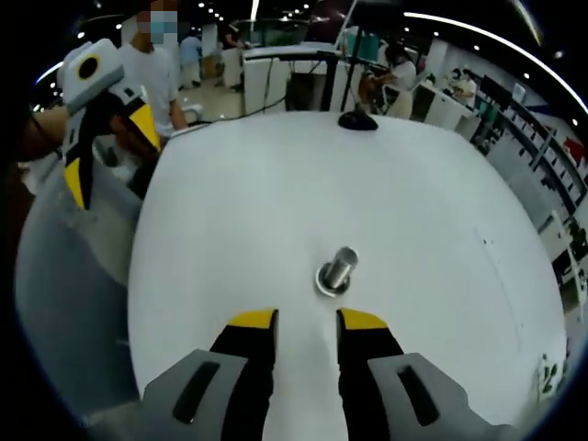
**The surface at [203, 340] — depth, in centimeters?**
14.9 cm

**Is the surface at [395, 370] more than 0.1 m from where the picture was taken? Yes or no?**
No

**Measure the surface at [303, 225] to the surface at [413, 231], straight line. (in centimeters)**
16.1 cm

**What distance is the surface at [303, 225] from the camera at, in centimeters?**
24.0 cm

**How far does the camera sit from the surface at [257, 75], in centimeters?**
144.9 cm

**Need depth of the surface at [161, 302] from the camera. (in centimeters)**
16.3 cm

